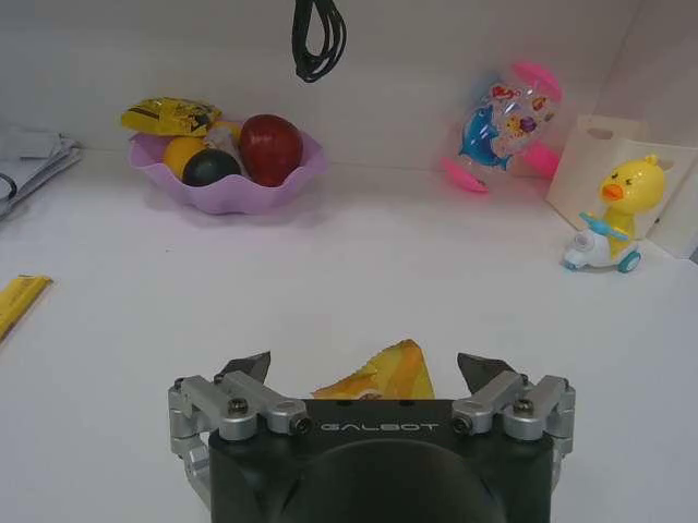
What is the direct line distance between the surface at column 497, row 33 and the surface at column 539, row 242? (Unit: cm) Digits only.
28.9
Say the depth of the surface at column 419, row 87. (Unit: cm) Digits only.
59.0
depth check: the surface at column 147, row 427 vs the surface at column 539, row 242, which is farther
surface at column 539, row 242
Which has the larger depth value, the surface at column 168, row 369 or the surface at column 388, row 179?
surface at column 388, row 179
Is the surface at column 497, row 33 at less than 100 cm from the camera?
yes
Estimate depth: the surface at column 581, row 256. (Unit: cm) Digits only.
44.4
